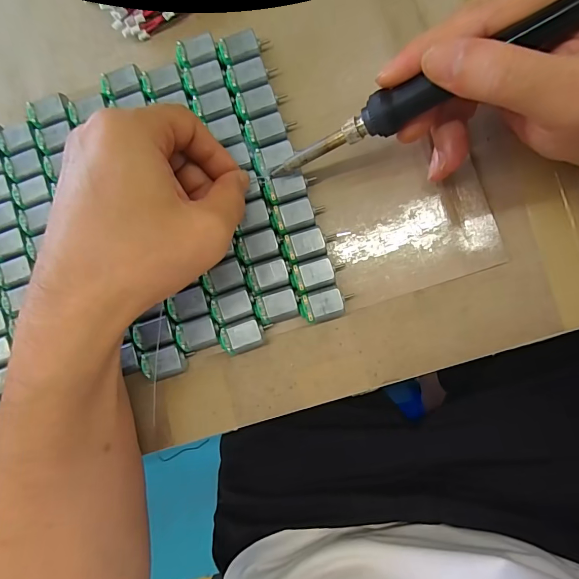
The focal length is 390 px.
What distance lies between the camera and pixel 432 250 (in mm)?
246

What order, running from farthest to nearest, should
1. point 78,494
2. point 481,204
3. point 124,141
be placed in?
point 481,204
point 78,494
point 124,141

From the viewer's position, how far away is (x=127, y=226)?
0.542 feet

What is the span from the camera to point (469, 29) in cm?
17.2

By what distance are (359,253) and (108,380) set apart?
162 mm

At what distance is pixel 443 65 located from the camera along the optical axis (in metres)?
0.17

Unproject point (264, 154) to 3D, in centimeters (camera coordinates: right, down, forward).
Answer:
(-1.6, -8.5, 24.7)

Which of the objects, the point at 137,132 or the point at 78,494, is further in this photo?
the point at 78,494

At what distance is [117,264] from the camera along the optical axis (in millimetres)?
166

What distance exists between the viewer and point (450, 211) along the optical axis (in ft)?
0.81

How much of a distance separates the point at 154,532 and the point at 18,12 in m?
1.12

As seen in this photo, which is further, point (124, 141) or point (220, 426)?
point (220, 426)

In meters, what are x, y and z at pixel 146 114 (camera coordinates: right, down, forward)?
(-0.064, -0.078, 0.175)

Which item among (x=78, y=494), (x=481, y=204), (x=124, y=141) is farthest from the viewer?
(x=481, y=204)

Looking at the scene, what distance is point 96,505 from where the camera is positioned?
20.7 centimetres

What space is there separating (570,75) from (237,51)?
18.9 cm

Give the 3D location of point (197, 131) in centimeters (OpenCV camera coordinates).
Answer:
(-4.9, -8.5, 20.9)

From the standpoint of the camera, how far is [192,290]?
248 mm

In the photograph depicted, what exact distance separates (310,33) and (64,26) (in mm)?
174

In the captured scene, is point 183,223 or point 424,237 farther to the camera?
point 424,237

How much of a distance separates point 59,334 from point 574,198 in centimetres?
29.2

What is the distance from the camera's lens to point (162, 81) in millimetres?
256

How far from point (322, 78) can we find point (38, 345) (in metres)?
0.23
